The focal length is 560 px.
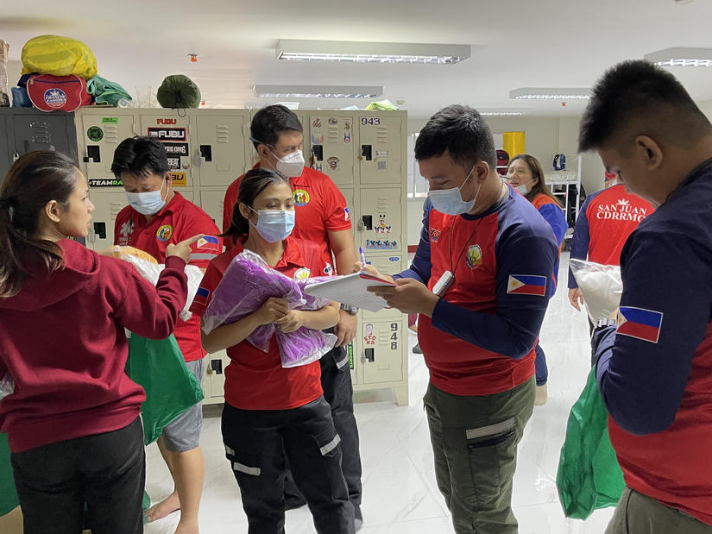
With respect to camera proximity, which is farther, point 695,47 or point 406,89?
point 406,89

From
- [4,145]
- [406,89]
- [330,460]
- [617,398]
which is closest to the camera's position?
[617,398]

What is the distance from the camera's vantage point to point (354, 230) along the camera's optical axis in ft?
12.9

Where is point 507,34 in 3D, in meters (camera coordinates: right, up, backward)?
(1.33, 2.06, -4.97)

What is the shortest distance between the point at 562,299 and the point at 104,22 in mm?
5722

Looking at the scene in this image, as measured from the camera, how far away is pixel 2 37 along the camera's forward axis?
14.9 ft

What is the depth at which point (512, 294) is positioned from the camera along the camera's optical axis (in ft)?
4.79

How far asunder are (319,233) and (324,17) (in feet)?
8.62

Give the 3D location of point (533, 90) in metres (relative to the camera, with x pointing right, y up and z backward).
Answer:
(2.63, 2.62, -8.34)

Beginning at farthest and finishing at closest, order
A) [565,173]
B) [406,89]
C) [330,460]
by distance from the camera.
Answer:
1. [565,173]
2. [406,89]
3. [330,460]

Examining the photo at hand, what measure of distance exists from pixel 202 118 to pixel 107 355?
262cm

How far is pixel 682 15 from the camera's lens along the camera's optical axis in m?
4.37

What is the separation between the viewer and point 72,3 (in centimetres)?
374

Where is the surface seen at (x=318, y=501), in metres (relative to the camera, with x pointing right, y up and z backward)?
(-0.12, -0.76, -1.84)

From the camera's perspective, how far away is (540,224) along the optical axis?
1.51 m

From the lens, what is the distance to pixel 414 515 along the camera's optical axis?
105 inches

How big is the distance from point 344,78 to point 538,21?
3.13 metres

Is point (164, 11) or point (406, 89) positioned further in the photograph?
point (406, 89)

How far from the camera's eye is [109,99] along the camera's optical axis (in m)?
3.77

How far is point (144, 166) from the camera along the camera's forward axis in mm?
2297

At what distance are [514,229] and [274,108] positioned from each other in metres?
1.30

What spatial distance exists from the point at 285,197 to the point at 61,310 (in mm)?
729

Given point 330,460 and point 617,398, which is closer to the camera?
point 617,398
